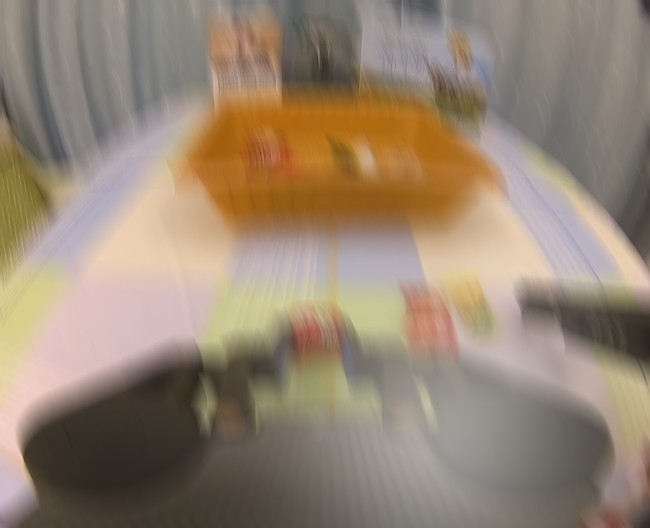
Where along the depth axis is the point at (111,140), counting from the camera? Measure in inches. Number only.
31.4
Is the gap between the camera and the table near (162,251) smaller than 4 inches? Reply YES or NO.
NO
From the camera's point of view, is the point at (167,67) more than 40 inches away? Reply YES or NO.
NO
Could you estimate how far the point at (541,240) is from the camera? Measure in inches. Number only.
10.7
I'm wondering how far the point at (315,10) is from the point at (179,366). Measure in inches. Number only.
33.8
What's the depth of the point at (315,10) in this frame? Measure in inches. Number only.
23.7
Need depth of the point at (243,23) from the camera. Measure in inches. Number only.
16.4
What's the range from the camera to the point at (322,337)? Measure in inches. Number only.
5.9
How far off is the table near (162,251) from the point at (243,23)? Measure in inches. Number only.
18.1
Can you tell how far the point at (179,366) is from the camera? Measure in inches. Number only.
3.2
